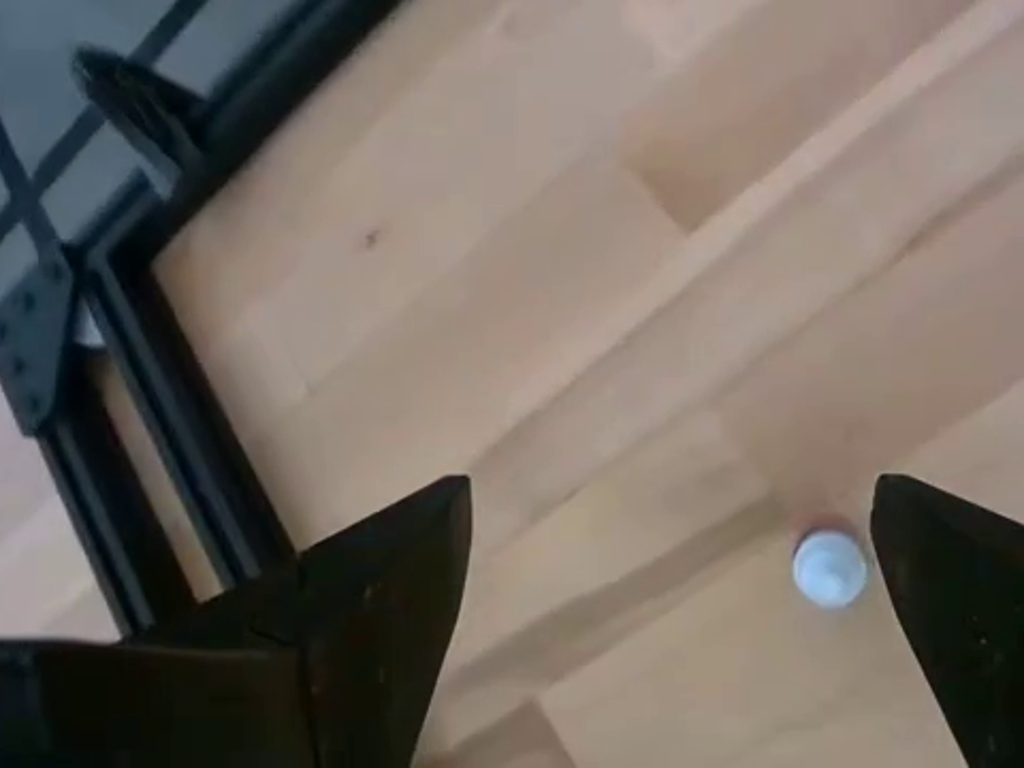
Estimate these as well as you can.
The width across the small bottle works out to 1.8 cm.
